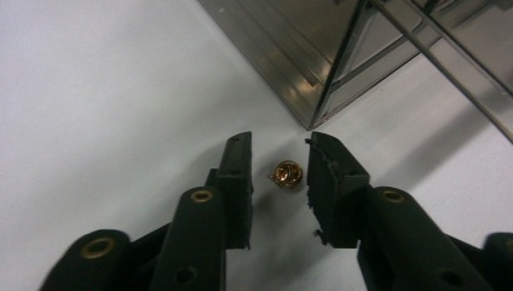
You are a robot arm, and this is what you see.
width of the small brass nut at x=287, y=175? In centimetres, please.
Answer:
1.2
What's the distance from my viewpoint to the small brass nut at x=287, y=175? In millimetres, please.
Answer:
109
